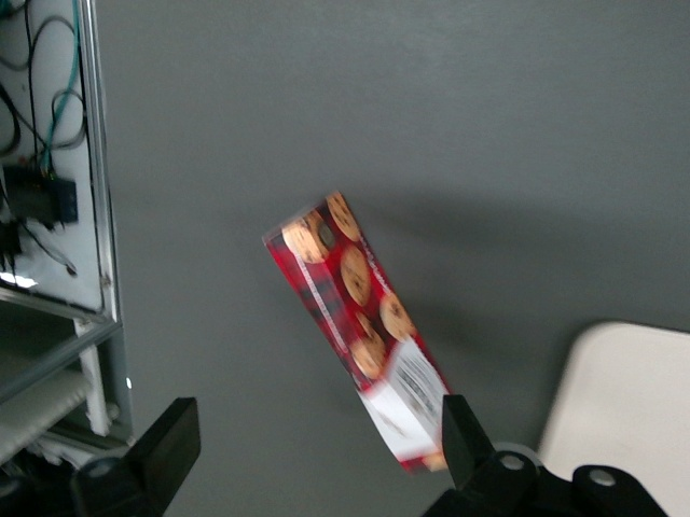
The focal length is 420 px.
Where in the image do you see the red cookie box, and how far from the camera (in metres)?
(360, 335), 0.330 metres

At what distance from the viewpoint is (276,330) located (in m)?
0.443

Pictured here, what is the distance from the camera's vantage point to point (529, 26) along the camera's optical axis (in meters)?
0.308

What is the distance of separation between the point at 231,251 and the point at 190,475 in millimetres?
317

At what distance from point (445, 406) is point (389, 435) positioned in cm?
22.6

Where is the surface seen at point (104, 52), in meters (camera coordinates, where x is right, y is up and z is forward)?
(-0.234, 0.204, 0.399)

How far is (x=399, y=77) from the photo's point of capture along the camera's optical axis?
0.341m

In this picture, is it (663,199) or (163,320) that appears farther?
(163,320)

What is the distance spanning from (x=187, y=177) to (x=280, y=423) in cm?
28.9

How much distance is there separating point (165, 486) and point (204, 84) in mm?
360

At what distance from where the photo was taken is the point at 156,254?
45.6cm

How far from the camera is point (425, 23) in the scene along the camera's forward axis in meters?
0.324

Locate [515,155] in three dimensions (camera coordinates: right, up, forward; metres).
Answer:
(0.136, 0.088, 0.337)

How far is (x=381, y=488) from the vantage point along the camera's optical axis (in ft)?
1.532

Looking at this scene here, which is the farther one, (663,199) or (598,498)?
(663,199)

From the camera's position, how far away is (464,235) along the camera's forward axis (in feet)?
1.204

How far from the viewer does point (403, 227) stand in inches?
14.87

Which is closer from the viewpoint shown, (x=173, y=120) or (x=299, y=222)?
(x=299, y=222)
